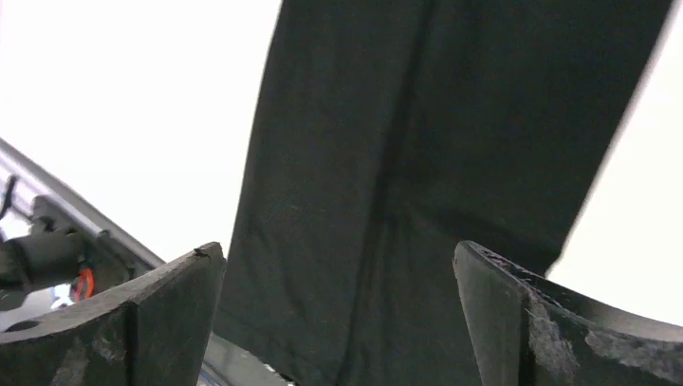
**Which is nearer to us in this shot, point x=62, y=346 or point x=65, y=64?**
It looks like point x=62, y=346 is nearer.

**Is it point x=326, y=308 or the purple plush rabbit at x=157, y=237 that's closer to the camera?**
I don't see the purple plush rabbit anywhere in the frame.

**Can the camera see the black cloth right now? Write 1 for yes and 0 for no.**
1

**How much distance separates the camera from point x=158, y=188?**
I'd estimate 41.5 centimetres.

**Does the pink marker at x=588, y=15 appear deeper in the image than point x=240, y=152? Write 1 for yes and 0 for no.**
I'd need a view that shows the pink marker, and this one doesn't.

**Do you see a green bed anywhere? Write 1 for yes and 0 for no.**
0

